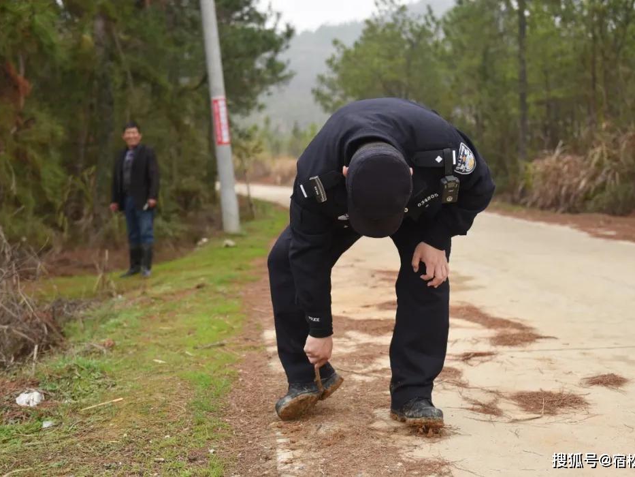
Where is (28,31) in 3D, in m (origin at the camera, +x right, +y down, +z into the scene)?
(-3.05, -2.18, 8.30)

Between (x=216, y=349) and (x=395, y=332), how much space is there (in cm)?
200

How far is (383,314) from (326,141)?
10.6 ft

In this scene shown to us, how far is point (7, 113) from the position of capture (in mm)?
8789

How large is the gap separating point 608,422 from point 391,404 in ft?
3.21

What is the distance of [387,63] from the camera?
24183 millimetres

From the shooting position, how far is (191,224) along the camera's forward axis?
1647 centimetres

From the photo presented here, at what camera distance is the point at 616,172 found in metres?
14.0

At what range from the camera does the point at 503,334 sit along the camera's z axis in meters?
5.22

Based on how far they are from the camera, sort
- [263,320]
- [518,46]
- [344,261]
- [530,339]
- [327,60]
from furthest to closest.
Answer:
[327,60] > [518,46] > [344,261] > [263,320] > [530,339]

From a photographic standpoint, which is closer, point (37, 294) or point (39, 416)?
point (39, 416)

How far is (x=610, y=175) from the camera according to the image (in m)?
14.1

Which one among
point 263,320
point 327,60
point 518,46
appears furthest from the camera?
point 327,60

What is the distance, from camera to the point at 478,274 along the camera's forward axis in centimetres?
796

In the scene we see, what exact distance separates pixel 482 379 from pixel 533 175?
1319 cm

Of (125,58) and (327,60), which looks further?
(327,60)

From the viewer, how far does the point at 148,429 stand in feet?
12.2

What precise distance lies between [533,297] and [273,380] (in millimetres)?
2863

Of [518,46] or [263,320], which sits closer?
[263,320]

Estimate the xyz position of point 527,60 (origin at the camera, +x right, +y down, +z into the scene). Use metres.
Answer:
(4.96, -4.18, 18.54)

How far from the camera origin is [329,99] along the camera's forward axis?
3156 cm

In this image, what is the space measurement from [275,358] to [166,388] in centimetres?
88

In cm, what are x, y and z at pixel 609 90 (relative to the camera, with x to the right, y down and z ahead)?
(614, -311, 1653)
